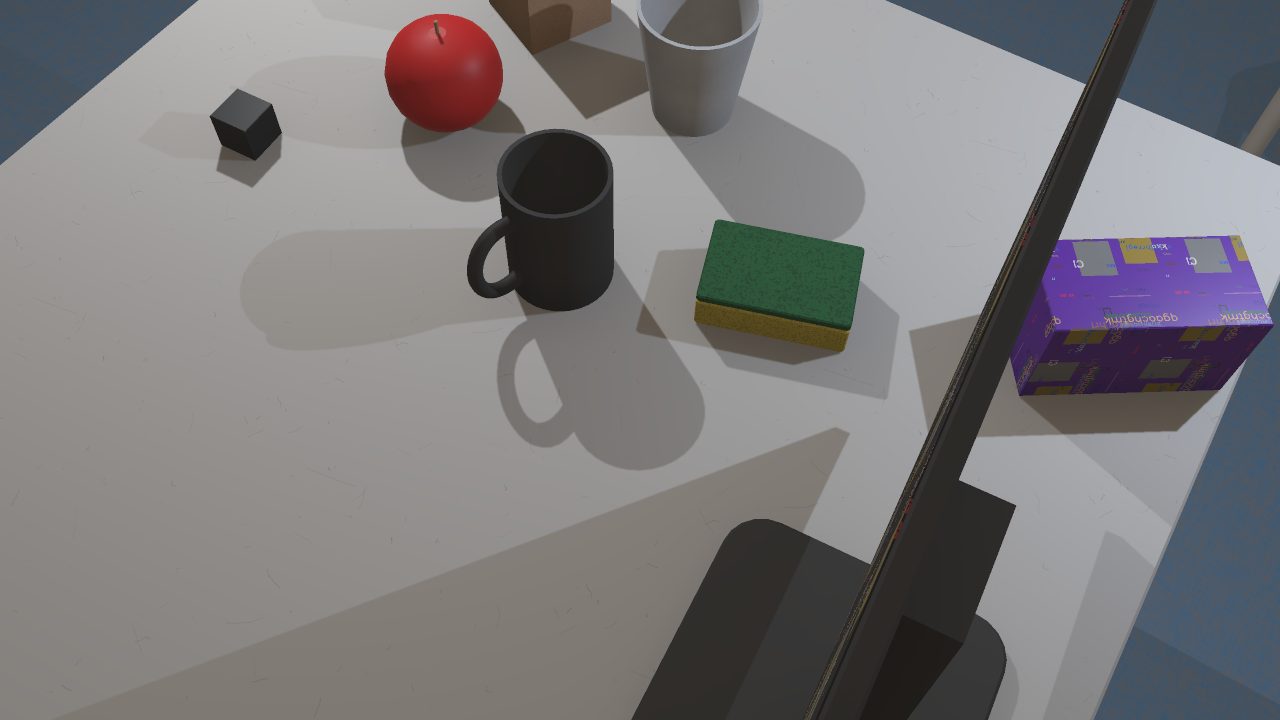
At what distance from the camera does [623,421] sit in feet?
2.455

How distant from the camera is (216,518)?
27.94 inches

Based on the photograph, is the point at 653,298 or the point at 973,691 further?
the point at 653,298

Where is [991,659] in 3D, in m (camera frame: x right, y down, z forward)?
(0.193, 0.165, 0.662)

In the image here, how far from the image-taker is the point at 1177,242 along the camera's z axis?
28.86 inches

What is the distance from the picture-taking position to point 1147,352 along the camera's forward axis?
72.3cm

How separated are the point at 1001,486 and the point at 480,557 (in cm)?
31.5

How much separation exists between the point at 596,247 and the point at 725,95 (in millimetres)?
169

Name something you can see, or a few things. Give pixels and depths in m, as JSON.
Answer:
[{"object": "block", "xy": [246, 124], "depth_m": 0.832}, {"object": "box", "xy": [1140, 317], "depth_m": 0.704}]

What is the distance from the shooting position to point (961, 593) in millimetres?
397

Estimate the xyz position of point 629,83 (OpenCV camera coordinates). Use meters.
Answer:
(-0.008, -0.206, 0.900)

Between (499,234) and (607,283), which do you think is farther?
(607,283)

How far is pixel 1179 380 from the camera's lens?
2.472ft

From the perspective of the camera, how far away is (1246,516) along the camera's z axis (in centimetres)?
162.6

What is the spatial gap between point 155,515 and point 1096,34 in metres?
1.889

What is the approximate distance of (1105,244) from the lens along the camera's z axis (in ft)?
2.400

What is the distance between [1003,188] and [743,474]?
298 mm
